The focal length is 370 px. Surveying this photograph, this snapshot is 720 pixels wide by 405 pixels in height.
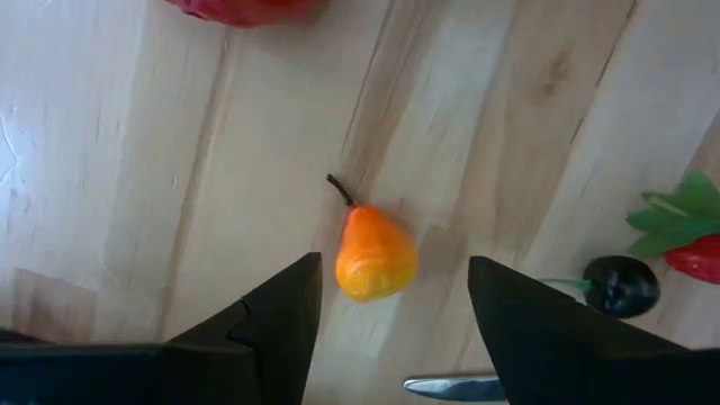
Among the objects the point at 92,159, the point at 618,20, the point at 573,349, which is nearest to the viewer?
the point at 573,349

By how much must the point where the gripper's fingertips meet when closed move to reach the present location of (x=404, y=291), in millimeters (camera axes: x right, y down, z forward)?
(8, 20, 55)

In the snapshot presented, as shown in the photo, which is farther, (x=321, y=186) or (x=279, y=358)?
(x=321, y=186)

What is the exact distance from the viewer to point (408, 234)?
0.16 meters

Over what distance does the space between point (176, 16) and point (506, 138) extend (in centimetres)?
13.9

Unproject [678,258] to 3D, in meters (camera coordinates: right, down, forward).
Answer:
(0.125, 0.020, 0.142)

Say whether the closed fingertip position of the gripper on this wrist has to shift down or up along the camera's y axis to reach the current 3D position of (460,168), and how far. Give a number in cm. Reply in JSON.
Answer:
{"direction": "up", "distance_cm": 3.5}

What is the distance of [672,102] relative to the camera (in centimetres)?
14.0

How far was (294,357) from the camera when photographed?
78 mm

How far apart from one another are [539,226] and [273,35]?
0.439 ft

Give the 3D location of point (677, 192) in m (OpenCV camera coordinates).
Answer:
(0.129, -0.006, 0.148)

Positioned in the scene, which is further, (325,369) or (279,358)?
(325,369)

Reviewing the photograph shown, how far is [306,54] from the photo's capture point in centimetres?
14.2

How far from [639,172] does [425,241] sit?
0.09 m

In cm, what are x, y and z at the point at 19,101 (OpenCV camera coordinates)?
(-14.4, -4.4, 15.1)

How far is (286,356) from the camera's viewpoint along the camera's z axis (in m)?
0.07

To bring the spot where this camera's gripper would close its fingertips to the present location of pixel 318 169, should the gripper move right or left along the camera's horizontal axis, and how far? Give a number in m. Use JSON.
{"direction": "left", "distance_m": 0.029}

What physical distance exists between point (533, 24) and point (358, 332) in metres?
0.15

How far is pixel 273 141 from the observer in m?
0.15

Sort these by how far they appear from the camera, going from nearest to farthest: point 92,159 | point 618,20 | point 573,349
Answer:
1. point 573,349
2. point 618,20
3. point 92,159

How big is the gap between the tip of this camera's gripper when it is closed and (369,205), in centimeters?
5.1

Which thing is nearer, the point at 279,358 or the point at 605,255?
the point at 279,358

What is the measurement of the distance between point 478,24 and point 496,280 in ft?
0.33

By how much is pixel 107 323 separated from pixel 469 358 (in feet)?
0.58

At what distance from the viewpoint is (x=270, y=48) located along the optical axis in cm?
14.2

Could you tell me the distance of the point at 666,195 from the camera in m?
0.15

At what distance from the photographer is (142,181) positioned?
6.20 inches
